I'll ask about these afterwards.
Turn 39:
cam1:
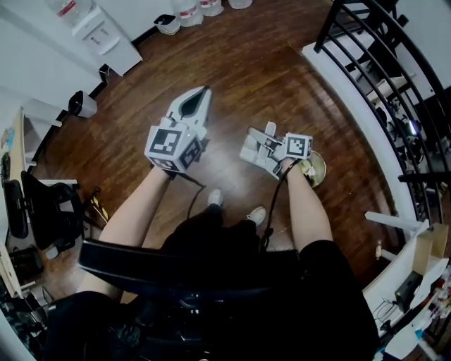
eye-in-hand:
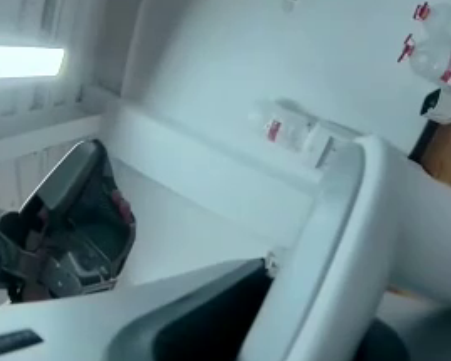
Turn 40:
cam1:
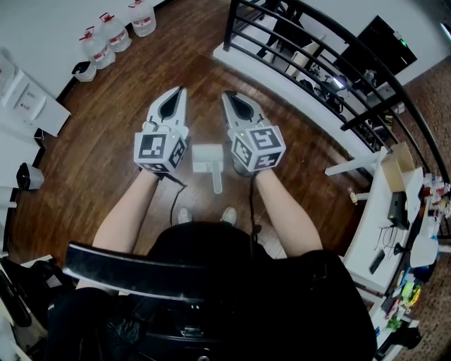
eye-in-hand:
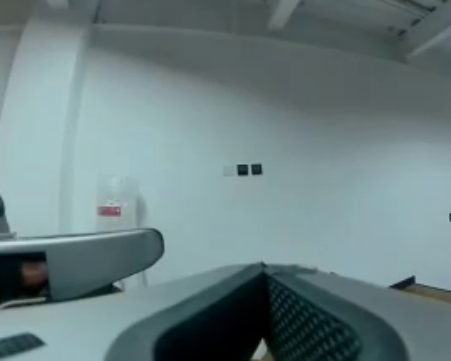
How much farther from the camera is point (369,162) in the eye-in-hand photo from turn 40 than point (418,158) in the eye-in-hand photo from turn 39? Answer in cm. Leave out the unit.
70

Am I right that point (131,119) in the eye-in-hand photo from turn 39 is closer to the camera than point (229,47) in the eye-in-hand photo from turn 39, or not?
no

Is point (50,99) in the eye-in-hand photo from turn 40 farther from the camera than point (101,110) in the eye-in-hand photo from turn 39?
no

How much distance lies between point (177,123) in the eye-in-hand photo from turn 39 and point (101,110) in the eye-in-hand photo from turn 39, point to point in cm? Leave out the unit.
79

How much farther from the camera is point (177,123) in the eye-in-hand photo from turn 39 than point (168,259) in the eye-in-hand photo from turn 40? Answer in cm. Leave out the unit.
32

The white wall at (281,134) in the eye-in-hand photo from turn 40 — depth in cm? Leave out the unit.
207

